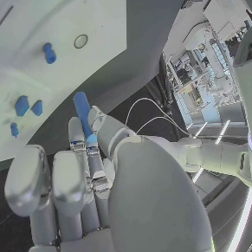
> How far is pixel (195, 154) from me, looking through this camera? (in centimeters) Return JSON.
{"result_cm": 40.8}
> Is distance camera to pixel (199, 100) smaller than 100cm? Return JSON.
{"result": false}
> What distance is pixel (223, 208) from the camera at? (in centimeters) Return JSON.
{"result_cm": 203.8}
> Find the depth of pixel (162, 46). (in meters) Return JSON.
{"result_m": 0.371}
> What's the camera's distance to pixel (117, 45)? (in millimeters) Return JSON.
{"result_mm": 231}
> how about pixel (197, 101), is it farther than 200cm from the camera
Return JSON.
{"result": true}
